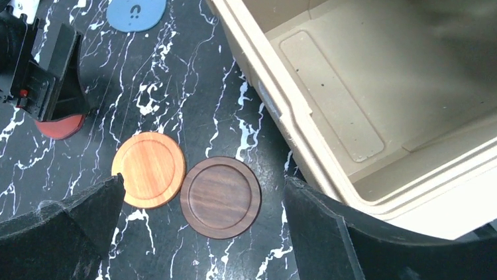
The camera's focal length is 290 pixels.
Query: Which border of the frame, right or left, lies nearest the grey-blue coaster at pixel column 136, row 6?
Result: left
Query: Suppose someone pokes the grey-blue coaster at pixel column 136, row 6 so it slides left in the picture; does it go toward the centre or away from the centre of the frame?
Result: away from the centre
